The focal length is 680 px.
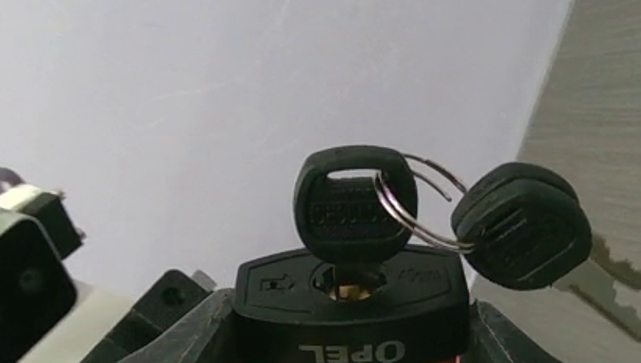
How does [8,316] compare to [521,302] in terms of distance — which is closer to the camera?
[8,316]

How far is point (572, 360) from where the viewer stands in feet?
1.877

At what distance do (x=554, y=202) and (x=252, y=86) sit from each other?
0.658m

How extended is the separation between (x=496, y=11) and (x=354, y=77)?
0.674 feet

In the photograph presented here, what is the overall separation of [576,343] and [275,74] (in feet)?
1.394

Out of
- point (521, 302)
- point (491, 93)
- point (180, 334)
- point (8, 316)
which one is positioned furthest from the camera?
point (491, 93)

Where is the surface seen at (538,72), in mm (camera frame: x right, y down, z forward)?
(270, -133, 829)

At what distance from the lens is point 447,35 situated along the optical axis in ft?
2.710

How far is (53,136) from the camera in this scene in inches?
27.80

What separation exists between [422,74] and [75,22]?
385mm

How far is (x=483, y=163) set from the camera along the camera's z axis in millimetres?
854

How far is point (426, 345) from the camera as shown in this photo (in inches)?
5.13

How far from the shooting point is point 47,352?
222 mm

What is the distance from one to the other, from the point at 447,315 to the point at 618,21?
65.2cm

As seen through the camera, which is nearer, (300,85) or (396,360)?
(396,360)

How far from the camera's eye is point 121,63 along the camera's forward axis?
2.361 feet

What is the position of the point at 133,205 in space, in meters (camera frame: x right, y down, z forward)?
(-0.197, 0.027, 0.734)

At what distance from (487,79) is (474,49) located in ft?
0.131

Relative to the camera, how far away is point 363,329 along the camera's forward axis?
0.128m

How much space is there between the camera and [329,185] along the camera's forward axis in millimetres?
121

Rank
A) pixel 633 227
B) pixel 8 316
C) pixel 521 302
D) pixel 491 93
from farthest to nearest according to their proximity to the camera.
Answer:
pixel 491 93, pixel 521 302, pixel 633 227, pixel 8 316

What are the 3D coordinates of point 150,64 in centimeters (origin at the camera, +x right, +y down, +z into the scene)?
(-17.4, -12.0, 72.9)

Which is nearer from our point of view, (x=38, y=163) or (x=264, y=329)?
(x=264, y=329)
